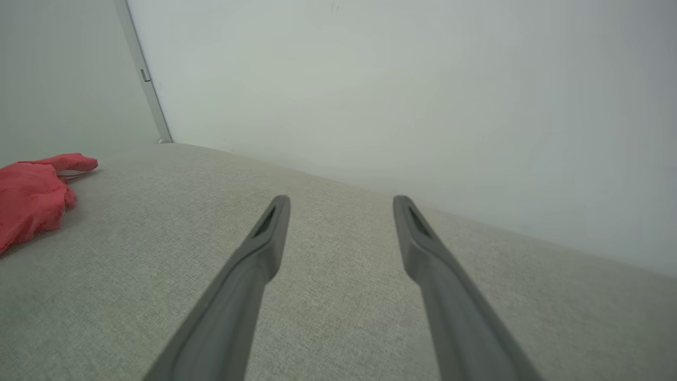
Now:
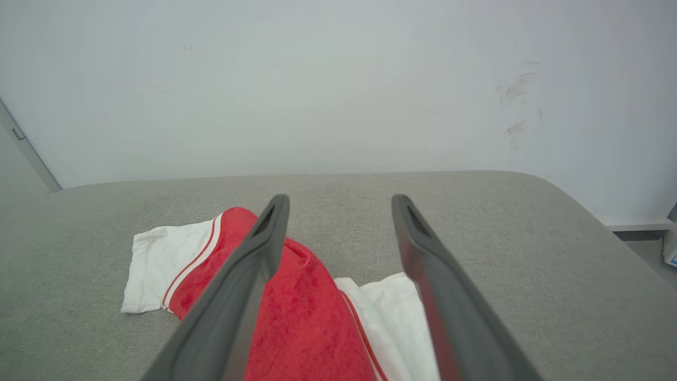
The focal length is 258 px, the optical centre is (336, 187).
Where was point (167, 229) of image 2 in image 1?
hidden
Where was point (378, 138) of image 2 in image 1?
[564, 186]
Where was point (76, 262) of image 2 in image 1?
[132, 267]
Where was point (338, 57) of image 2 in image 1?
[551, 54]
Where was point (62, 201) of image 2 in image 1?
[158, 160]
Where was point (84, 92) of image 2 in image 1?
[213, 46]
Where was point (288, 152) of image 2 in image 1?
[417, 169]
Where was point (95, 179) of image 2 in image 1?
[202, 138]
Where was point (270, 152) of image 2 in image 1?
[393, 161]
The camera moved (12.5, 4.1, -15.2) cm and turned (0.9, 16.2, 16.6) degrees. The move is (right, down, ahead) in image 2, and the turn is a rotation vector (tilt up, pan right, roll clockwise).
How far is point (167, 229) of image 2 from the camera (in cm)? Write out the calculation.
In image 1: hidden, so can't triangulate
Estimated depth ≈ 37.3 cm
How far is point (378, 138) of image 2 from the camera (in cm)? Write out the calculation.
In image 1: (564, 186)
Lens distortion: too large to triangulate
Estimated depth ≈ 64.8 cm
